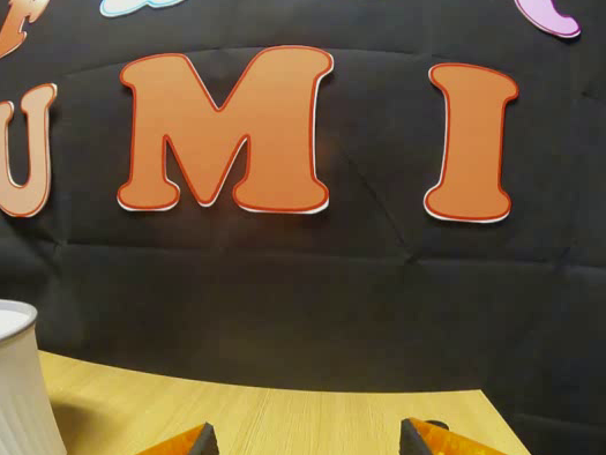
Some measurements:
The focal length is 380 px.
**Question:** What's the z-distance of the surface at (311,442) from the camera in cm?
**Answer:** Around 42.7 cm

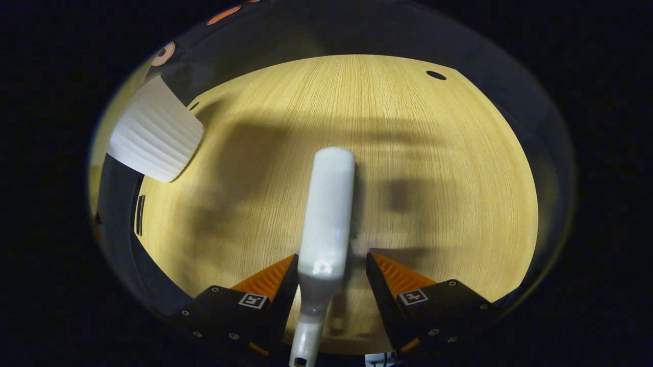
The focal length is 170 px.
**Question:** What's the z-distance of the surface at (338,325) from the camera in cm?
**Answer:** Around 11.7 cm

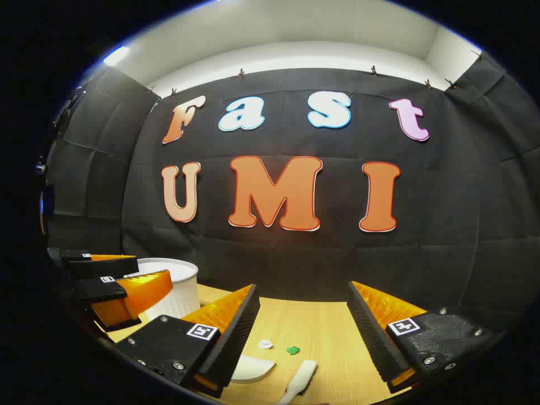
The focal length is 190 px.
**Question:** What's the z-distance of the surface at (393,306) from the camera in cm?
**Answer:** Around 7.7 cm

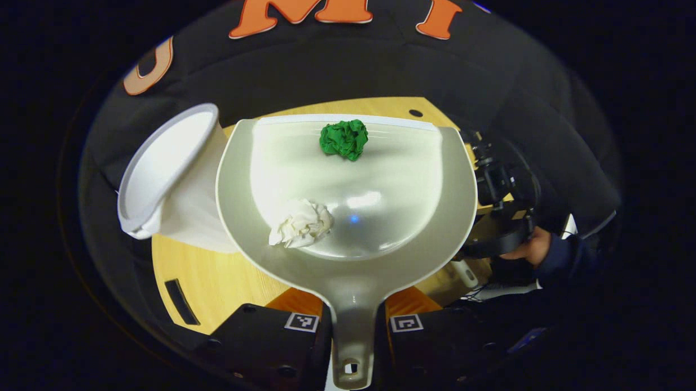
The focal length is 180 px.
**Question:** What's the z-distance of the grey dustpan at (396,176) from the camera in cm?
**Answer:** Around 15.8 cm

